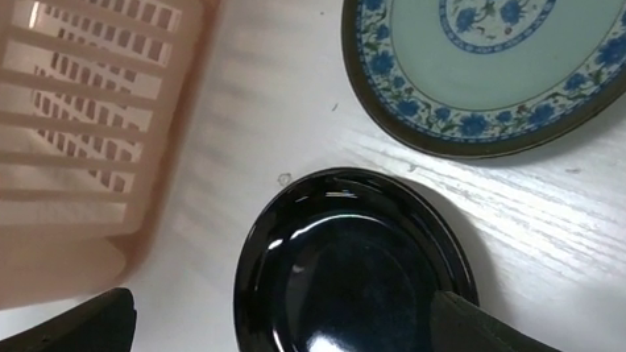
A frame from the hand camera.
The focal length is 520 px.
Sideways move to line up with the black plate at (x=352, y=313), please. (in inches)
1.3 in to the right
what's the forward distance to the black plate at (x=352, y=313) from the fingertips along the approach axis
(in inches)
2.5 in
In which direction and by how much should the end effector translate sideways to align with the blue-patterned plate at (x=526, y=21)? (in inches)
4.1 in to the right
